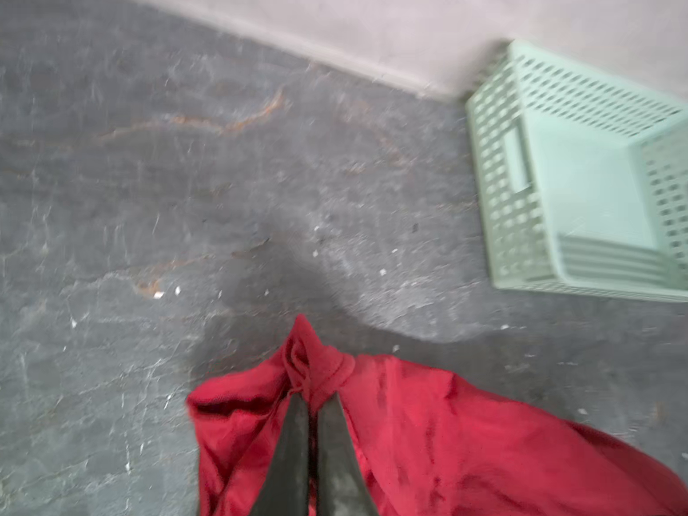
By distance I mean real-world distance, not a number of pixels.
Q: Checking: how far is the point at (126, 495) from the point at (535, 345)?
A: 15.7 inches
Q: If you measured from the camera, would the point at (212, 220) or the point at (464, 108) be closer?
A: The point at (212, 220)
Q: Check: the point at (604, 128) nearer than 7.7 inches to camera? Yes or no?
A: No
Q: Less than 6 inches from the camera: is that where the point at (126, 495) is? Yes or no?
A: No
